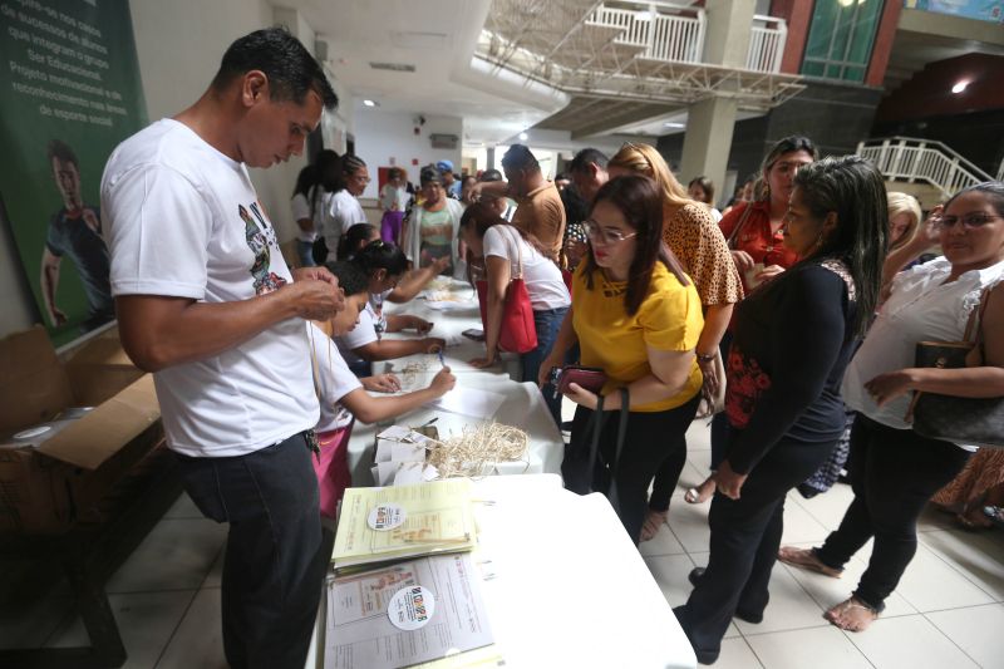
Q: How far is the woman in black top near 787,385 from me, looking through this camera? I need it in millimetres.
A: 1325 millimetres
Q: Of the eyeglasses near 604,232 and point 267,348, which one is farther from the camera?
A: The eyeglasses near 604,232
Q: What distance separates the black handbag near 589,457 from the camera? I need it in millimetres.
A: 1753 millimetres
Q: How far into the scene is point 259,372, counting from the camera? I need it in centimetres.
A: 119.7 centimetres
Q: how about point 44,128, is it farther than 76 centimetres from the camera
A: Yes
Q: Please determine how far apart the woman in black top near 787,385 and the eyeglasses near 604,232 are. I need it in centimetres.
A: 60.8 centimetres
